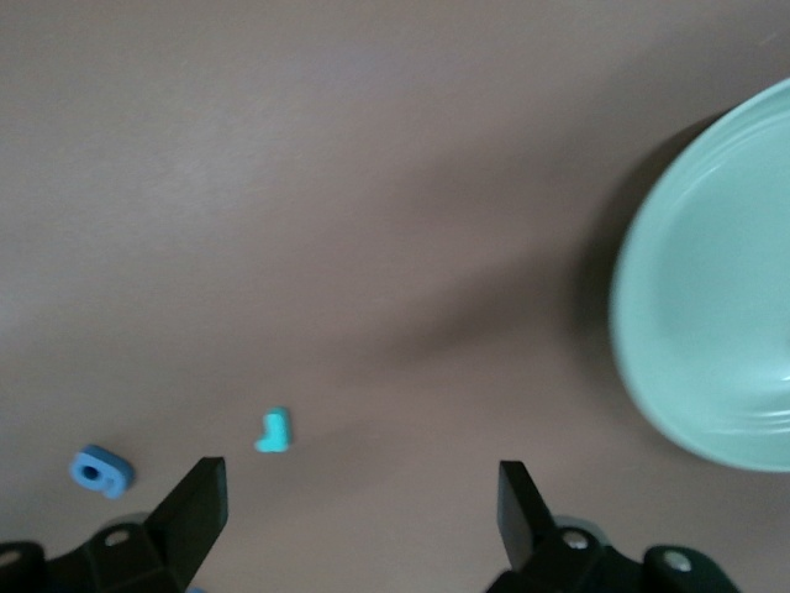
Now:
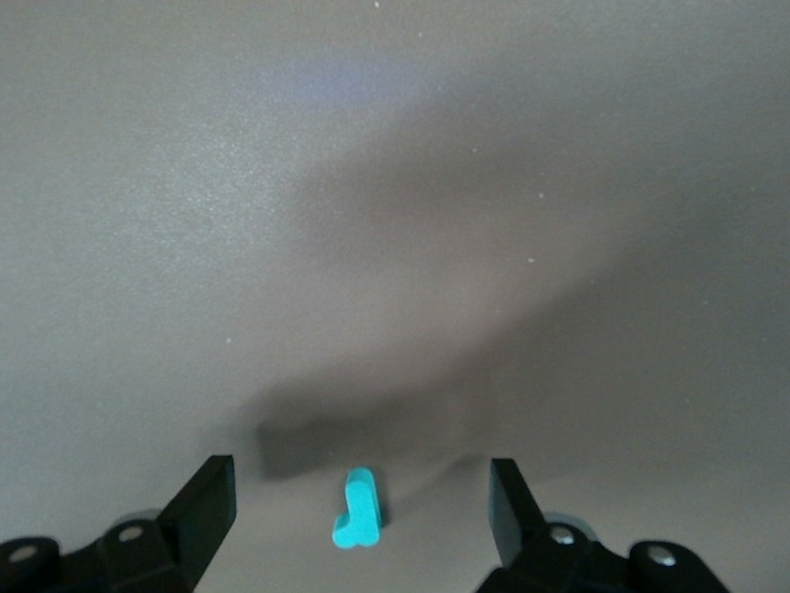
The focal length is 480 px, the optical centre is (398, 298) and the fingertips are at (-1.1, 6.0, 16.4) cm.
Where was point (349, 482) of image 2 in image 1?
[270, 414]
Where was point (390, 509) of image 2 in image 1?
[297, 432]
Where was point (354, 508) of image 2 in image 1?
[271, 430]
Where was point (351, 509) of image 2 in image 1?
[268, 431]
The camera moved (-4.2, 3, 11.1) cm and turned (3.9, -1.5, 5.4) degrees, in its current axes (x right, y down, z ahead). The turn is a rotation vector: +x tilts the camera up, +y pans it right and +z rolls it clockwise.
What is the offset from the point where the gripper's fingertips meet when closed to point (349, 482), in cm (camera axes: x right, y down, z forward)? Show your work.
Same point in image 1: (270, 414)
Lens distortion: small
Without the rotation = (270, 414) rotated by (-3.9, 1.5, -5.4) degrees = (294, 460)
Disparity in x = 294 - 349 = -55 px
Pixels from centre = 294 - 398 = -104 px
Depth = (focal length * move right - pixels from centre * move ahead) / disparity = (480 * (-4.2) - (-104) * 11.1) / (-55) = (-2016 - (-1154.4)) / (-55) = -861.6 / (-55) = 15.7 cm
Right of the camera = (x - centre x) * depth / focal length = (349 - 398) * 15.7 / 480 = -1.6 cm
Down from the camera = (y - centre y) * depth / focal length = (482 - 298) * 15.7 / 480 = 6.0 cm
From the fingertips = (right, down, depth) - fingertips = (-1.6, 6.0, 15.7) - (-1.1, 6.0, 16.4) = (-0.5, 0.0, -0.7) cm
Between the fingers? yes
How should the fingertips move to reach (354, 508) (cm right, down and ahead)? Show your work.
Same point in image 1: (271, 430)
Lens distortion: small
Without the rotation = (271, 430) rotated by (-3.9, 1.5, -5.4) degrees = (296, 476)
Disparity in x = 296 - 354 = -58 px
Pixels from centre = 296 - 398 = -102 px
Depth = (focal length * move right - pixels from centre * move ahead) / disparity = (480 * (-4.2) - (-102) * 11.1) / (-58) = (-2016 - (-1132.2)) / (-58) = -883.8 / (-58) = 15.2 cm
Right of the camera = (x - centre x) * depth / focal length = (354 - 398) * 15.2 / 480 = -1.4 cm
Down from the camera = (y - centre y) * depth / focal length = (508 - 298) * 15.2 / 480 = 6.7 cm
From the fingertips = (right, down, depth) - fingertips = (-1.4, 6.7, 15.2) - (-1.1, 6.0, 16.4) = (-0.3, 0.7, -1.2) cm
Between the fingers? yes
